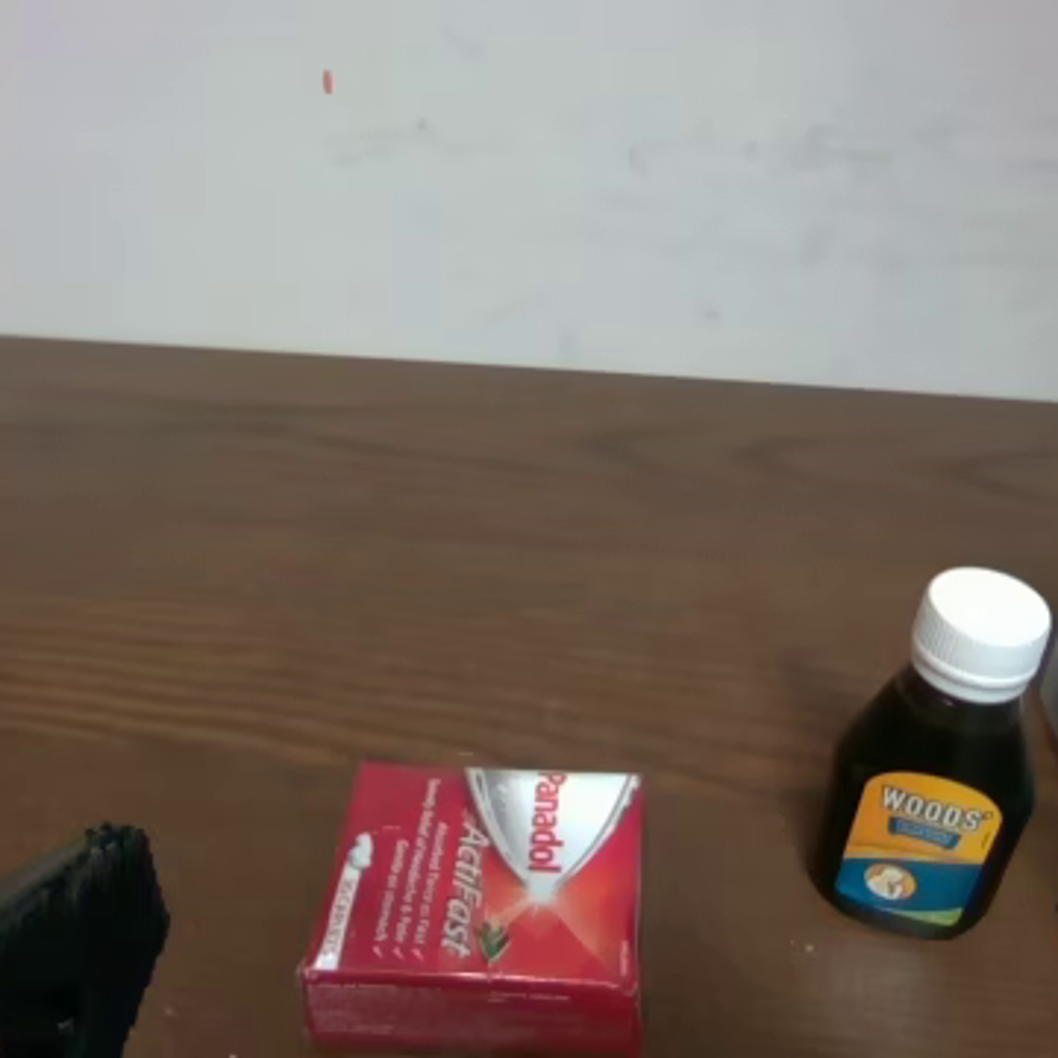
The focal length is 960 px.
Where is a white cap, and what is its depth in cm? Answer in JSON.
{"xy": [983, 633], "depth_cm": 22.7}
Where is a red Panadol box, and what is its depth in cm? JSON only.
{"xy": [480, 903], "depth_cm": 24.9}
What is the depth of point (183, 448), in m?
0.52
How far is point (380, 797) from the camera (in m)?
0.28
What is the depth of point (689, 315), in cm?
60.0
